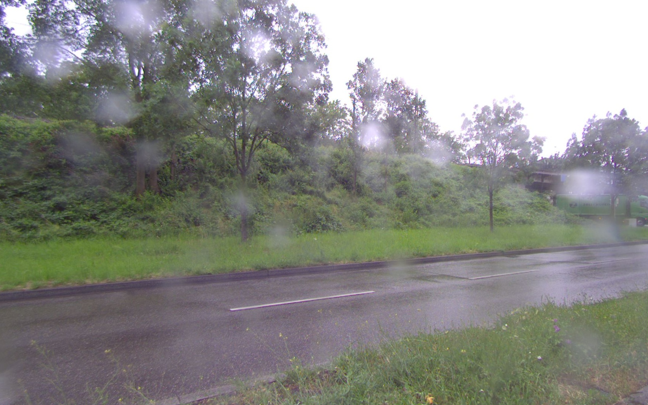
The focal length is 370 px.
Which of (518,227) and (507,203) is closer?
(518,227)

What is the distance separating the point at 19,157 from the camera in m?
16.6

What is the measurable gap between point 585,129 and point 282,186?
80.5 feet

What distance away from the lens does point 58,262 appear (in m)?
8.58

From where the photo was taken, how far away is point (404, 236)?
15.8 meters

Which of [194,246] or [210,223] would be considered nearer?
[194,246]

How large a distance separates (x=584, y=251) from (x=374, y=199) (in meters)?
11.9

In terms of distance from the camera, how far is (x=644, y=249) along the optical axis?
49.3 ft

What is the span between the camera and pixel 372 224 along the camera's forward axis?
19.5m

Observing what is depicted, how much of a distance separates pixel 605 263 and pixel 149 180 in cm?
1818

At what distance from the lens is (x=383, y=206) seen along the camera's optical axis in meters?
23.0

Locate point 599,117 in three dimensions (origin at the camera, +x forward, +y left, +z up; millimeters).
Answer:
(28691, -21467, 6389)

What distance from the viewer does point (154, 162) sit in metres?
19.4

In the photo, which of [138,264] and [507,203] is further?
[507,203]

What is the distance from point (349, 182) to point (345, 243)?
11.4 metres

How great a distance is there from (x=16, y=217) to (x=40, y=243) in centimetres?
295

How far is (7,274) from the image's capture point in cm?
749

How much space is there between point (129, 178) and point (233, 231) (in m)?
6.62

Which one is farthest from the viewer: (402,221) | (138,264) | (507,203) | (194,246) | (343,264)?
(507,203)

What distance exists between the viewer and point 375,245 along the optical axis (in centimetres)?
1308

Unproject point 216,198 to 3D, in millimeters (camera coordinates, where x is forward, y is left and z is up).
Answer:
(18609, 5440, 185)

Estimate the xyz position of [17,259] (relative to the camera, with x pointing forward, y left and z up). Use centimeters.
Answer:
(862, 719, -129)

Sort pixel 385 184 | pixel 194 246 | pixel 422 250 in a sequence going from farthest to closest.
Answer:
pixel 385 184 → pixel 422 250 → pixel 194 246
